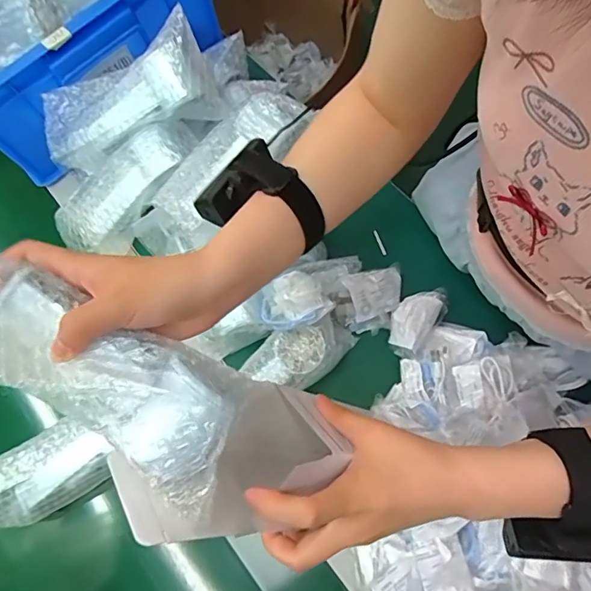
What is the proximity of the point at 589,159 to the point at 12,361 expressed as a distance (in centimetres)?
29.9

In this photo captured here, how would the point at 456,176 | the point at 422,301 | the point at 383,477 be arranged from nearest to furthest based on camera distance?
1. the point at 383,477
2. the point at 456,176
3. the point at 422,301

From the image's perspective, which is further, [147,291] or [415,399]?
[415,399]

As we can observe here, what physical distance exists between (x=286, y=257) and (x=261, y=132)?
22.0 centimetres

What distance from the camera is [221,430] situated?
0.878 feet

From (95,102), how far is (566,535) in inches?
23.88

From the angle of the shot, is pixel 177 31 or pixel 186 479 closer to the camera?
pixel 186 479

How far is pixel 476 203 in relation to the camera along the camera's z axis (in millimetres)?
418

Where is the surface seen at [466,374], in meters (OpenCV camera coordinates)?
(0.160, 0.074, 0.447)

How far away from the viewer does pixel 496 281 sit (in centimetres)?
42.6

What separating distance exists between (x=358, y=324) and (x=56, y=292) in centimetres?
33.0

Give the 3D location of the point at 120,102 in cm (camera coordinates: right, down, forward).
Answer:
(-18.9, -20.8, 51.4)

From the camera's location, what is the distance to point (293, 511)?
0.259 meters

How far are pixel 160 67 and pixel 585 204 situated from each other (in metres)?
0.422

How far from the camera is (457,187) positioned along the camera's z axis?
18.20 inches

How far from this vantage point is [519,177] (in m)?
0.259

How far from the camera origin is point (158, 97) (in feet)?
1.648

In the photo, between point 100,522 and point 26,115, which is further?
point 100,522

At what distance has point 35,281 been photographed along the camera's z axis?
270 mm

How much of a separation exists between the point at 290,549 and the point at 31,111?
0.554 meters

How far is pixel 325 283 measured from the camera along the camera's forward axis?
1.705ft

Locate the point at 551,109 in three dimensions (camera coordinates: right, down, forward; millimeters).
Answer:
(116, -84, 216)

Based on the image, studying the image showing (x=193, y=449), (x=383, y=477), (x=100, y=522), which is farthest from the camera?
(x=100, y=522)
